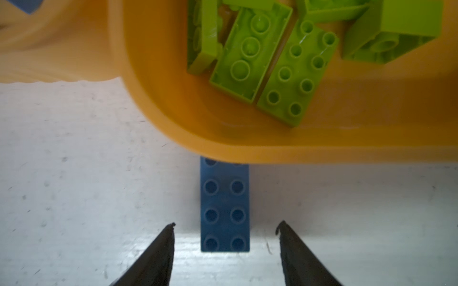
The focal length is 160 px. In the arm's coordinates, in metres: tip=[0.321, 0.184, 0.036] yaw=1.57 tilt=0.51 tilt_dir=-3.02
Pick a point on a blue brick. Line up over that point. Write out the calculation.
Blue brick: pixel (225, 205)
Spot straight below the gripper: (227, 227)
Gap right in the image ≈ -0.001 m
Gap up in the image ≈ 0.013 m
Image right, in the arm's axes = (cos(yaw), sin(yaw)) = (cos(1.57), sin(1.57)) = (0.001, 1.000)
Image up, in the arm's axes = (-sin(yaw), cos(yaw)) = (-1.000, 0.001)
Move = gap right · image right + gap up · image up = -0.001 · (0.001, 1.000) + 0.013 · (-1.000, 0.001) = (-0.013, -0.001) m
Target = tip + move = (0.321, 0.184) + (-0.013, -0.001) = (0.308, 0.183) m
Length of the move = √((-0.013)² + (-0.001)²) = 0.013 m
Lined up already (within 0.02 m)? 0.013 < 0.02, so yes
